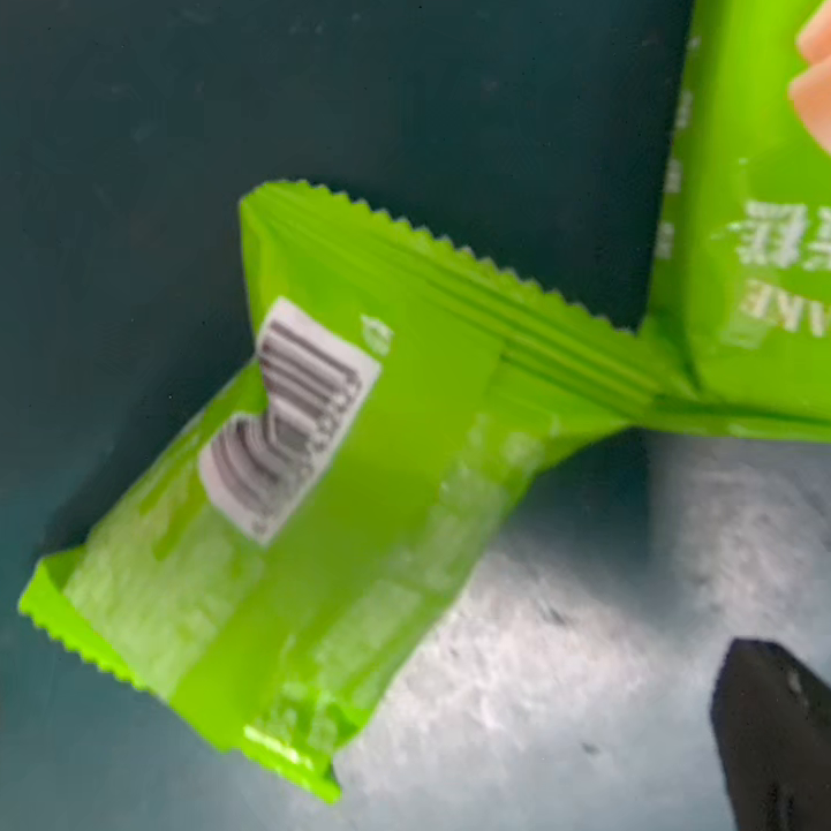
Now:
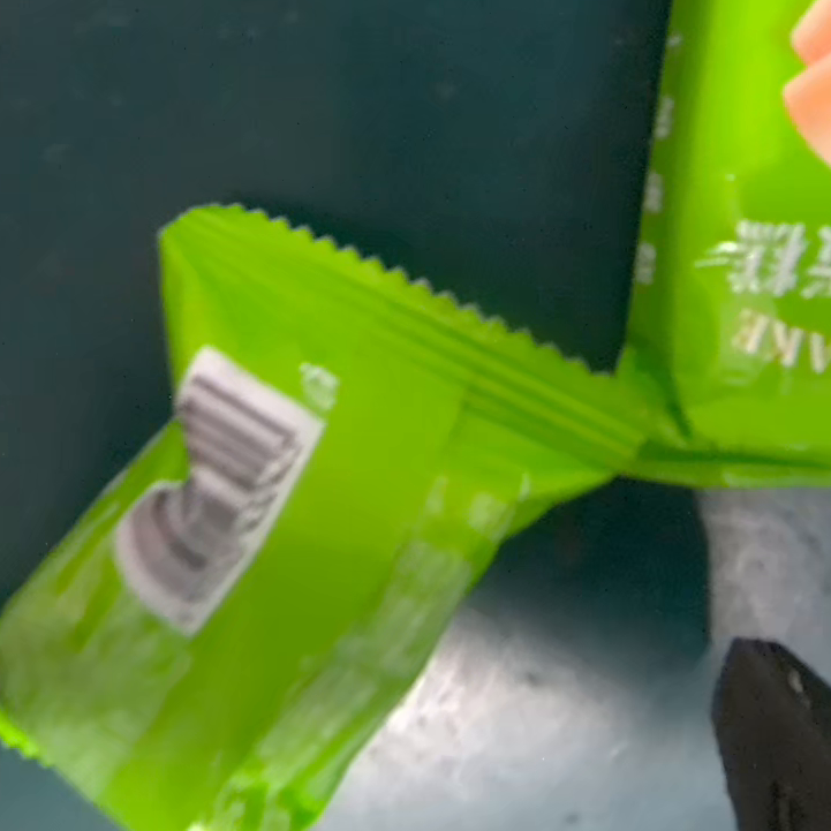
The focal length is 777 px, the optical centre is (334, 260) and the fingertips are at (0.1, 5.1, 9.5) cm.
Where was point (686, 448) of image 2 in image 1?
[697, 401]
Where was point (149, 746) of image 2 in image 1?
[220, 646]
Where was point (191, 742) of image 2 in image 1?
[259, 642]
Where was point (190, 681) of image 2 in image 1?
[261, 587]
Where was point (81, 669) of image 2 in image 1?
[163, 577]
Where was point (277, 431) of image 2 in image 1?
[342, 370]
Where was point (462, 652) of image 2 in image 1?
[492, 591]
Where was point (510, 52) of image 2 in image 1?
[547, 51]
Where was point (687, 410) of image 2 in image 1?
[699, 367]
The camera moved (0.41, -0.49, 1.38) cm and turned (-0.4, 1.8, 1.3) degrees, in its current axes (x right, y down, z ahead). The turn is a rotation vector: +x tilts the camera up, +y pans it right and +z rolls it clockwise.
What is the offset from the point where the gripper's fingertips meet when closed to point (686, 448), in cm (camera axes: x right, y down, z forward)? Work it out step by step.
Match in image 1: (697, 401)
Lens distortion: small
Without the rotation = (697, 401) rotated by (0.4, -1.8, -1.3) degrees = (670, 386)
Parallax in y = 386 - 448 = -62 px
Pixels from centre = 386 - 260 = 126 px
Depth = (focal length × move down - pixels from centre × move ahead) / parallax = (777 × (-0.49) - 126 × 1.38) / (-62) = (-380.73 - 173.88) / (-62) = -554.61 / (-62) = 8.9 cm
Right of the camera ≈ 4.0 cm
Down from the camera ≈ 2.0 cm
Offset = (right, down, depth) - fingertips = (4.0, 2.0, 8.9) - (0.1, 5.1, 9.5) = (3.9, -3.1, -0.6) cm
Between the fingers? no
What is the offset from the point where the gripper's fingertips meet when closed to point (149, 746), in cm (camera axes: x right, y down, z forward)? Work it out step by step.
Match in image 1: (220, 646)
Lens distortion: small
Without the rotation = (220, 646) rotated by (0.4, -1.8, -1.3) degrees = (204, 644)
Parallax in y = 644 - 746 = -102 px
Pixels from centre = 644 - 260 = 384 px
Depth = (focal length × move down - pixels from centre × move ahead) / parallax = (777 × (-0.49) - 384 × 1.38) / (-102) = (-380.73 - 529.92) / (-102) = -910.65 / (-102) = 8.9 cm
Right of the camera ≈ -2.1 cm
Down from the camera ≈ 5.2 cm
Offset = (right, down, depth) - fingertips = (-2.1, 5.2, 8.9) - (0.1, 5.1, 9.5) = (-2.2, 0.1, -0.6) cm
Between the fingers? maybe
